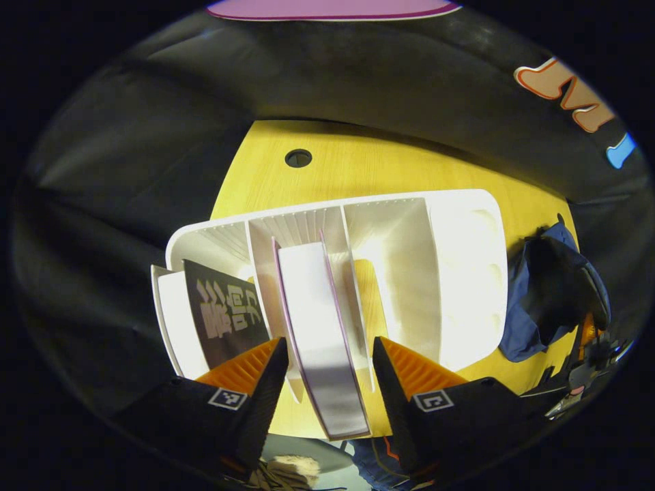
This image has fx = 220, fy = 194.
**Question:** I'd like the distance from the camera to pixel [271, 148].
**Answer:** 39.0 centimetres

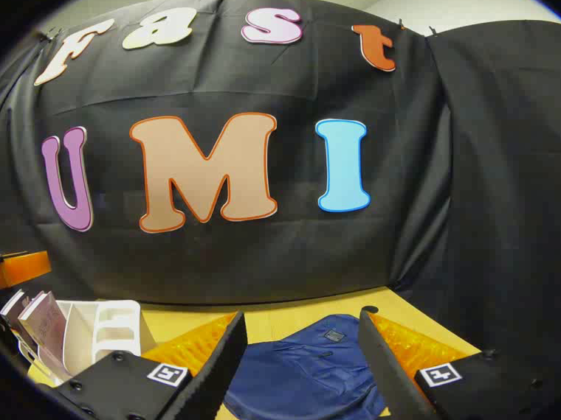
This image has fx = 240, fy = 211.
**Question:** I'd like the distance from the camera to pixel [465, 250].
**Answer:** 71.9 centimetres

